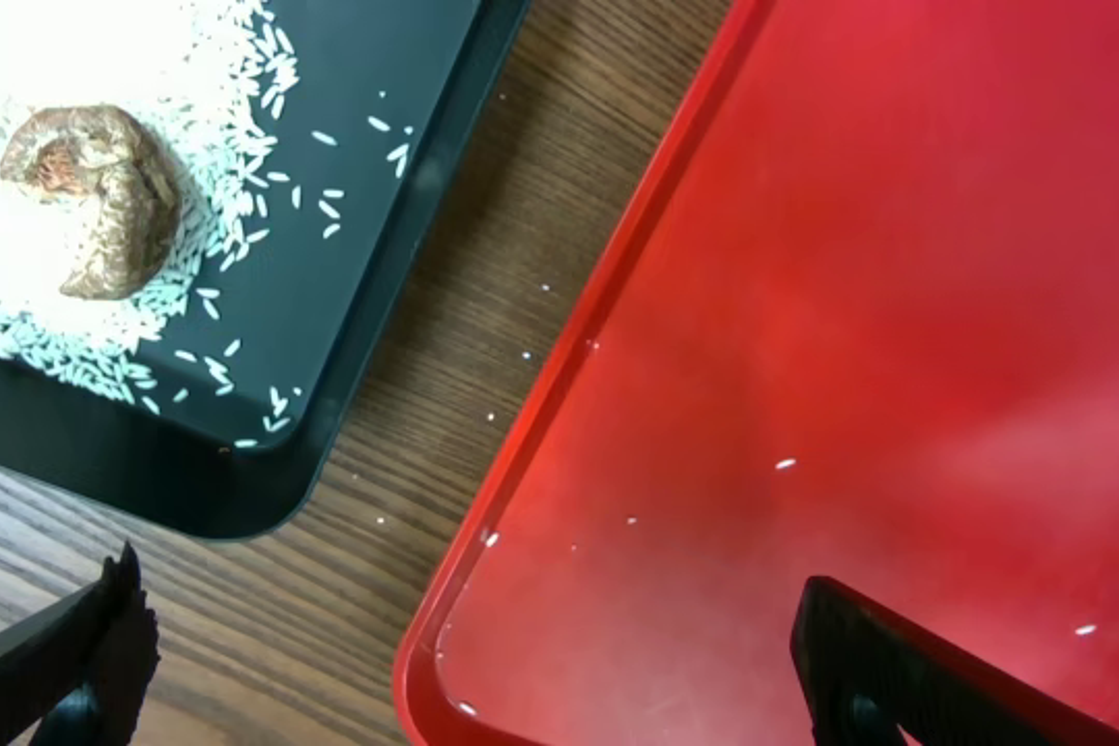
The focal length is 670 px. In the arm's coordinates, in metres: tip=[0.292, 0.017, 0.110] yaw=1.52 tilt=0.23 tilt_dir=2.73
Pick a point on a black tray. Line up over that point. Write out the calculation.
Black tray: pixel (133, 458)
Going straight down, the gripper lands at: (437, 389)
Offset right in the picture ≈ -0.086 m
Offset up in the picture ≈ -0.014 m
Picture right, in the arm's axes = (cos(yaw), sin(yaw)) = (cos(1.52), sin(1.52)) = (0.051, 0.999)
Picture up, in the arm's axes = (-sin(yaw), cos(yaw)) = (-0.999, 0.051)
Move = offset right × picture right + offset up × picture up = -0.086 × (0.051, 0.999) + (-0.014) × (-0.999, 0.051) = (0.010, -0.087) m
New position = tip + move = (0.292, 0.017) + (0.010, -0.087) = (0.302, -0.070) m
Length of the move = √(0.010² + (-0.087)²) = 0.088 m
Lined up before moving (within 0.02 m)? 0.088 ≥ 0.02, so no
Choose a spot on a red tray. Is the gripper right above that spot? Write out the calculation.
Red tray: pixel (834, 396)
Going straight down, the gripper lands at: (437, 389)
Offset right in the picture ≈ 0.132 m
Offset up in the picture ≈ -0.003 m
Picture right, in the arm's axes = (cos(yaw), sin(yaw)) = (cos(1.52), sin(1.52)) = (0.051, 0.999)
Picture up, in the arm's axes = (-sin(yaw), cos(yaw)) = (-0.999, 0.051)
Move = offset right × picture right + offset up × picture up = 0.132 × (0.051, 0.999) + (-0.003) × (-0.999, 0.051) = (0.010, 0.132) m
New position = tip + move = (0.292, 0.017) + (0.010, 0.132) = (0.302, 0.149) m
Length of the move = √(0.010² + 0.132²) = 0.132 m
Lined up (within 0.02 m)? 0.132 ≥ 0.02, so no
